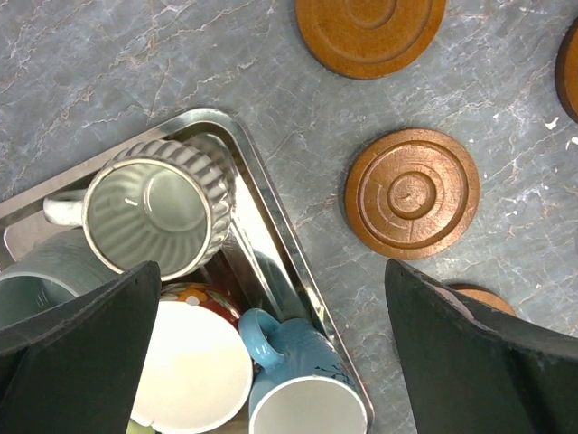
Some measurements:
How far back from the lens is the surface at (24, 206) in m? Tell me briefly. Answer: Depth: 0.323 m.
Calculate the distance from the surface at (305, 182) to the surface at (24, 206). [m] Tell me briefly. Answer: Approximately 0.240 m.
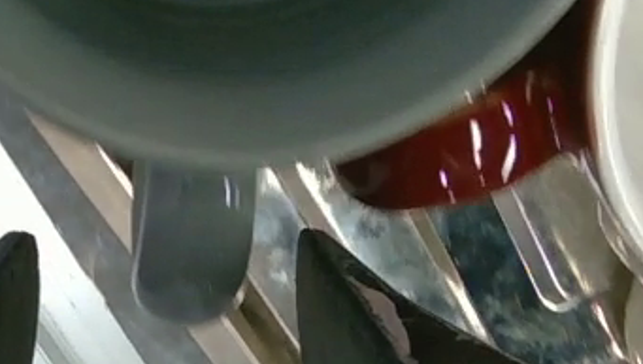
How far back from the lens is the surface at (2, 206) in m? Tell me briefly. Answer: Depth: 0.206 m.
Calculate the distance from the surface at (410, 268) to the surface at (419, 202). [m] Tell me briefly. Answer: Approximately 0.104 m.
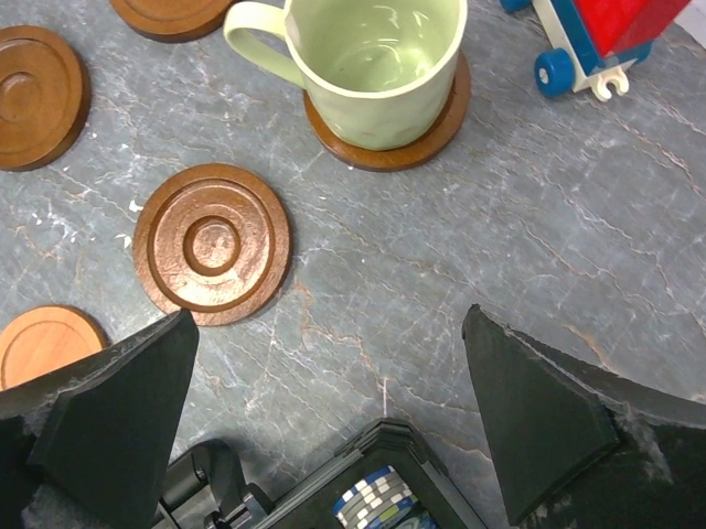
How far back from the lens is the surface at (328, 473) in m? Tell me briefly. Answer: Depth: 0.251 m.
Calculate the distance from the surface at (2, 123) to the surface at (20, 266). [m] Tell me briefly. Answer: Approximately 0.107 m.
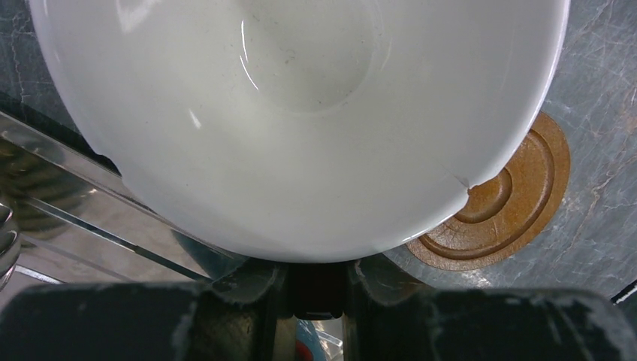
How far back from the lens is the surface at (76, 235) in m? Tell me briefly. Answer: Depth: 0.175 m.
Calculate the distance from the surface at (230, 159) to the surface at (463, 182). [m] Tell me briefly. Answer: Approximately 0.069 m.
